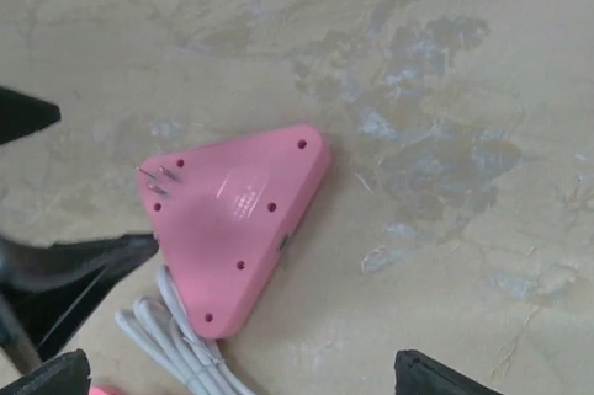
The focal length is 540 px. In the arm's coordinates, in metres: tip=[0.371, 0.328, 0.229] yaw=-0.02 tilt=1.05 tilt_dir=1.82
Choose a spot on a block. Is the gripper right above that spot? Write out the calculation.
Block: at (234, 224)
Going straight down, the gripper lands at: (383, 369)
Offset right in the image ≈ -0.084 m
Offset up in the image ≈ 0.092 m
Image right, in the arm's axes = (cos(yaw), sin(yaw)) = (cos(-0.02), sin(-0.02)) = (1.000, -0.020)
Image up, in the arm's axes = (-sin(yaw), cos(yaw)) = (0.020, 1.000)
Move = offset right × image right + offset up × image up = -0.084 × (1.000, -0.020) + 0.092 × (0.020, 1.000) = (-0.082, 0.094) m
New position = tip + move = (0.371, 0.328) + (-0.082, 0.094) = (0.289, 0.422) m
Length of the move = √((-0.082)² + 0.094²) = 0.125 m
Lined up (within 0.02 m)? 0.125 ≥ 0.02, so no
